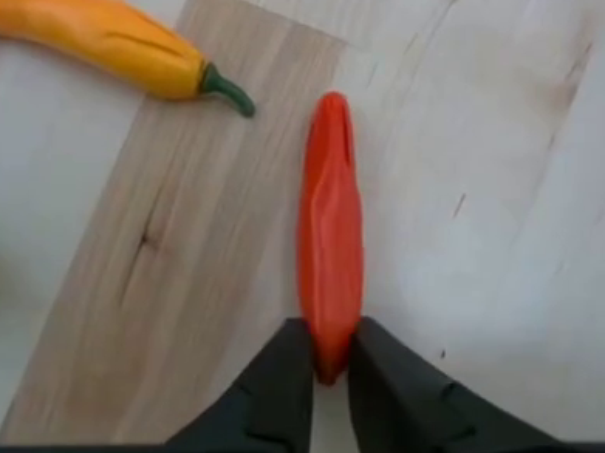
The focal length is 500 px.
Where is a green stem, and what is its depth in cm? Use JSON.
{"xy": [217, 84], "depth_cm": 9.9}
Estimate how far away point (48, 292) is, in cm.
10.2
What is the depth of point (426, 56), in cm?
10.4
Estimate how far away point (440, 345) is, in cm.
10.3
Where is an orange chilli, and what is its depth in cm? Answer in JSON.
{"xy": [330, 217], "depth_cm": 9.5}
